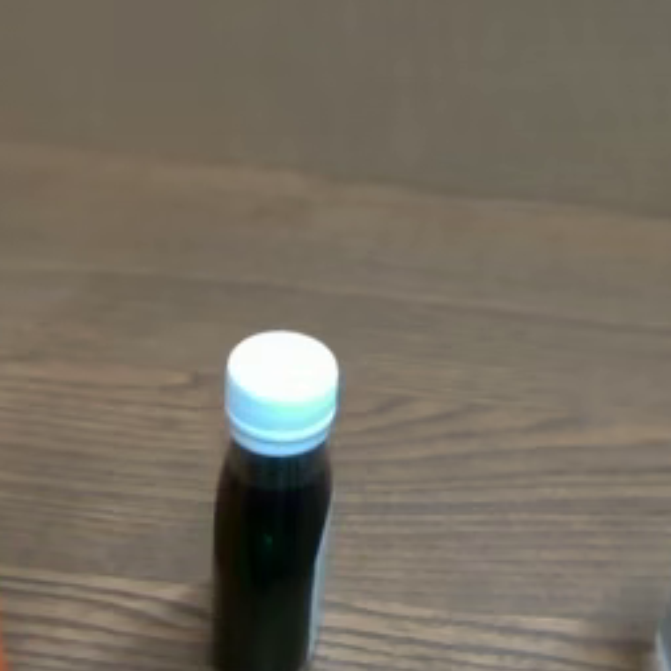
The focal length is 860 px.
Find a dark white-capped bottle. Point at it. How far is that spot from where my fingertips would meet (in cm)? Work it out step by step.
Where the fingertips would meet: pixel (363, 597), depth: about 9.5 cm
Dark white-capped bottle: pixel (281, 368), depth: about 22.3 cm
Ahead = object depth - fingertip depth = 22.3 - 9.5 = 12.8 cm
Right of the fingertips: about -2.2 cm
Down from the fingertips: about -1.4 cm
Straight-line distance = sqrt(ahead^2 + right^2 + down^2) = sqrt(12.8^2 + (-2.2)^2 + (-1.4)^2) = 13.1 cm
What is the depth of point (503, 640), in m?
0.29
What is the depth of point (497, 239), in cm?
55.1
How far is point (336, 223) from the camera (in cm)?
54.6
